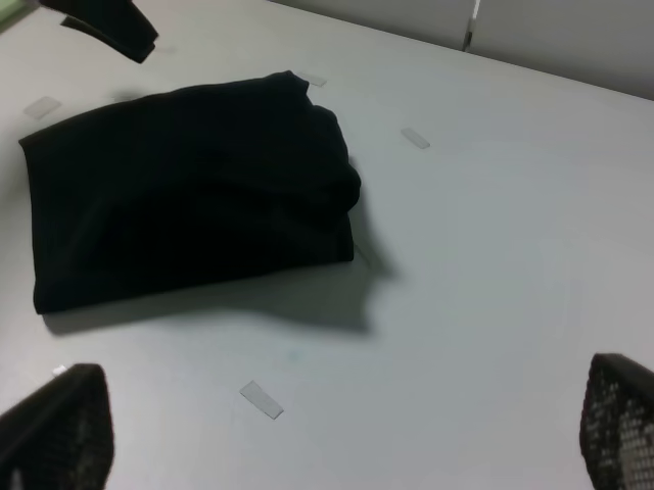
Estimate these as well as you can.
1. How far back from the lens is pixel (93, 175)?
Approx. 17.6 inches
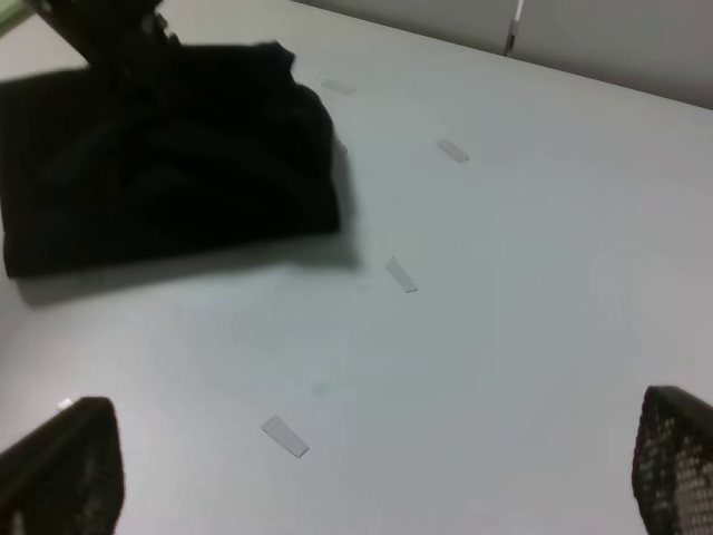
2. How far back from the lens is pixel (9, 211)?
Approx. 18.2 inches
